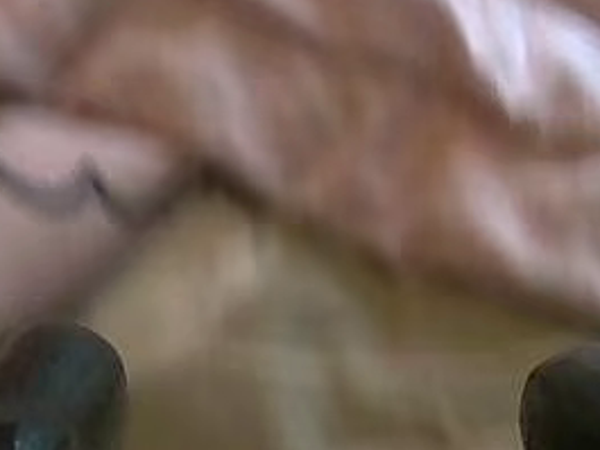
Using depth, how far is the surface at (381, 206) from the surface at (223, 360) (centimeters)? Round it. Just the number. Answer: 6
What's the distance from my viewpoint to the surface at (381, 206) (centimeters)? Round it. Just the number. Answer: 27
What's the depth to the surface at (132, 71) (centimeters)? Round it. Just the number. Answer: 27
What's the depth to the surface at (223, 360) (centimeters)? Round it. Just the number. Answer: 26
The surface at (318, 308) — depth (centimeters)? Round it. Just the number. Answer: 26
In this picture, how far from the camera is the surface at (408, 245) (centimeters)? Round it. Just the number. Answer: 27
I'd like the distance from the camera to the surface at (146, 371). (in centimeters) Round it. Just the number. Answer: 25
